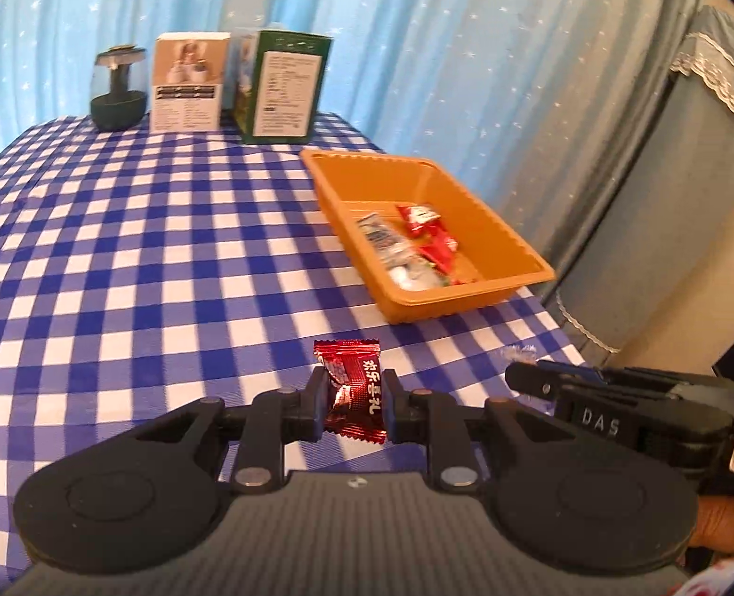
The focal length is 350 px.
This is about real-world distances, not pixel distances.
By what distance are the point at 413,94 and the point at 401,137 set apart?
5.21 inches

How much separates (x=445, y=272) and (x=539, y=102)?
2.880 feet

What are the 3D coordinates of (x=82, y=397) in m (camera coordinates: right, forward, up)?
(-0.200, 0.182, -0.072)

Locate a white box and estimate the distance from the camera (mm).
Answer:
(189, 83), 464 mm

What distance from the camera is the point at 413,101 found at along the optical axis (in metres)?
0.834

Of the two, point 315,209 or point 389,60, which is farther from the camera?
point 389,60

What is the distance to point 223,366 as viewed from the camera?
0.797 ft

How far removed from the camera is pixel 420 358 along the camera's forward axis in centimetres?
29.8

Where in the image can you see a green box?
[284, 87]

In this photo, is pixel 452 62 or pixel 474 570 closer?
pixel 474 570

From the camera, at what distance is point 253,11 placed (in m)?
0.544

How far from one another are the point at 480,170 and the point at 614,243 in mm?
520

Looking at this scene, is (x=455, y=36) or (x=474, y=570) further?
(x=455, y=36)

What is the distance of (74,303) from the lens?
23.0 cm

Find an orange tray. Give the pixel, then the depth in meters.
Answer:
(460,294), 0.274 meters

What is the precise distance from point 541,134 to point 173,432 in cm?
123.4

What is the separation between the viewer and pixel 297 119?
1.750 feet

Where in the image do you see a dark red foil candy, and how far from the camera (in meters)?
(354, 388), 0.150 meters

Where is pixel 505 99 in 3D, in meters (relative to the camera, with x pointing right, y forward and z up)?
(0.408, 0.851, 0.573)

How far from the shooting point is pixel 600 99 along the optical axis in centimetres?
81.2

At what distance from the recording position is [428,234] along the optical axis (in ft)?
1.466
